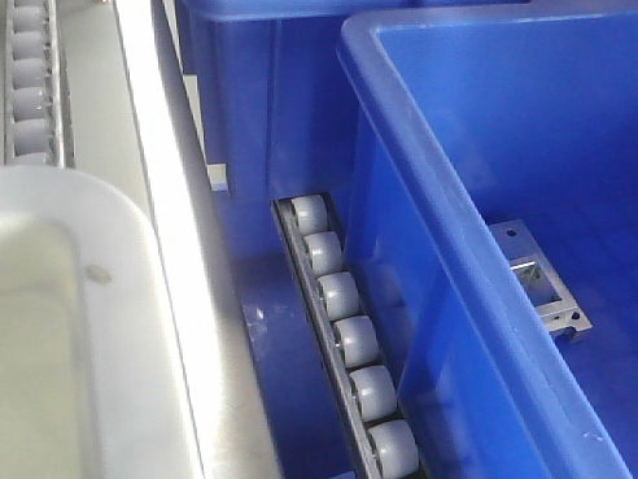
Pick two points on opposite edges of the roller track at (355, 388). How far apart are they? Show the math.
Real size ~ 3.5 cm
Edges: (336, 396), (389, 376)
Size in pixels = sqrt((389 - 336)**2 + (396 - 376)**2) = 57 px
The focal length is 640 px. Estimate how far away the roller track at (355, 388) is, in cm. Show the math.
Depth = focal length * real size / size in pixels = 640 * 3.5 / 57 = 39.3 cm
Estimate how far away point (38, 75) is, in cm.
51.9
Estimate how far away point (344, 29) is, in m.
0.315
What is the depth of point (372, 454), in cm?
36.9
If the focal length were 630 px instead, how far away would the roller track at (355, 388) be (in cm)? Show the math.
Depth = focal length * real size / size in pixels = 630 * 3.5 / 57 = 38.7 cm
